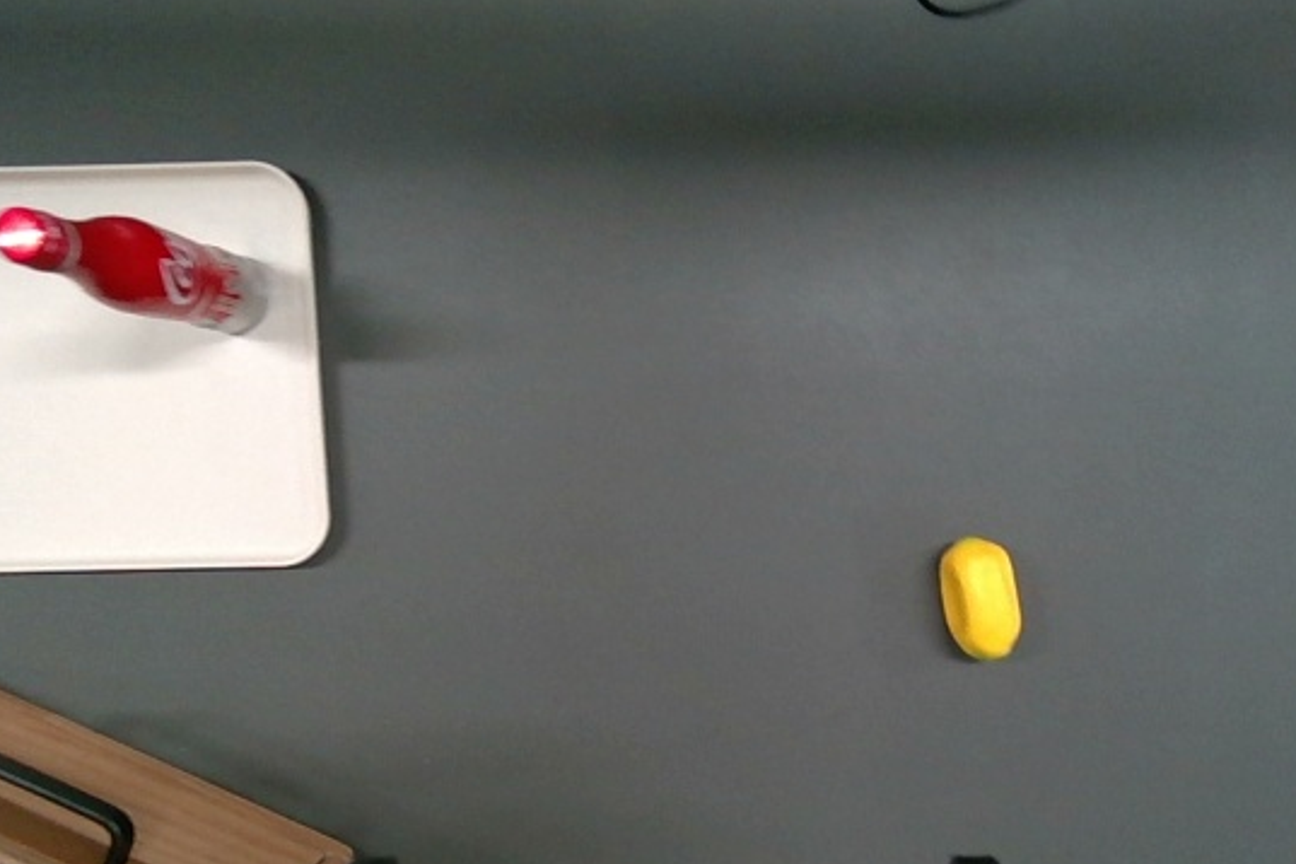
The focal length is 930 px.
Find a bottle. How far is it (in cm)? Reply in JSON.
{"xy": [129, 264], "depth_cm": 48.7}
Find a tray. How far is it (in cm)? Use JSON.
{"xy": [114, 440], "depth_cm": 62.4}
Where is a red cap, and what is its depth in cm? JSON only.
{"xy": [32, 240], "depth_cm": 43.8}
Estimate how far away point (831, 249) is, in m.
0.613
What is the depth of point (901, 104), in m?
0.602
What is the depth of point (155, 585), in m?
0.635
